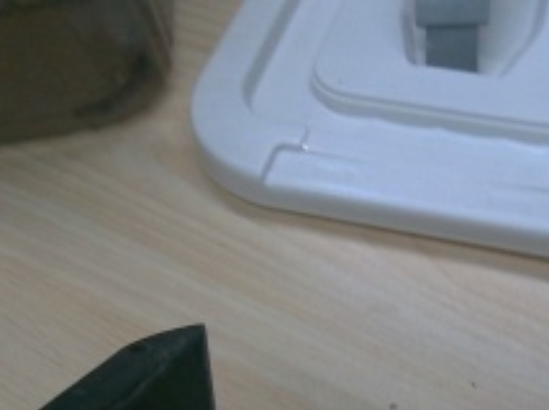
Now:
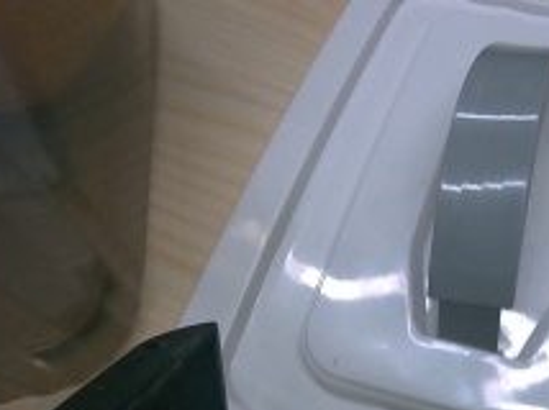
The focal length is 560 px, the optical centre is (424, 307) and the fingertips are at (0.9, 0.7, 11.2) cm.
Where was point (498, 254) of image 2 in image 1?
out of view
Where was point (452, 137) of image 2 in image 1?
out of view
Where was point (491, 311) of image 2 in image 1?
[470, 30]
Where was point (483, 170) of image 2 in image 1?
out of view
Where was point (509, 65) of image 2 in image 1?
out of view
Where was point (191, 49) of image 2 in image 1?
out of view
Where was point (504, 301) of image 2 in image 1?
[480, 16]
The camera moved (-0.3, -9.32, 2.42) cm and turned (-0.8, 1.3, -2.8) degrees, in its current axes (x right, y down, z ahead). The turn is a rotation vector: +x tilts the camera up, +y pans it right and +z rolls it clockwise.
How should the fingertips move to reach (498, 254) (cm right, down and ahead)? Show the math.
Same point in image 1: out of view, so can't triangulate
Depth ≈ 14.7 cm
Right of the camera = (x - centre x) × depth / focal length = (498 - 424) × 14.7 / 560 = 1.9 cm
Down from the camera = (y - centre y) × depth / focal length = (254 - 307) × 14.7 / 560 = -1.4 cm
Offset = (right, down, depth) - fingertips = (1.9, -1.4, 14.7) - (0.9, 0.7, 11.2) = (1.0, -2.1, 3.5) cm
Between the fingers? no
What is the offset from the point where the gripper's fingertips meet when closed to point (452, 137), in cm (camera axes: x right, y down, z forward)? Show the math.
Same point in image 1: out of view, so can't triangulate
Depth ≈ 15.1 cm
Right of the camera = (x - centre x) × depth / focal length = (452 - 424) × 15.1 / 560 = 0.8 cm
Down from the camera = (y - centre y) × depth / focal length = (137 - 307) × 15.1 / 560 = -4.6 cm
Offset = (right, down, depth) - fingertips = (0.8, -4.6, 15.1) - (0.9, 0.7, 11.2) = (-0.1, -5.3, 3.9) cm
Between the fingers? no
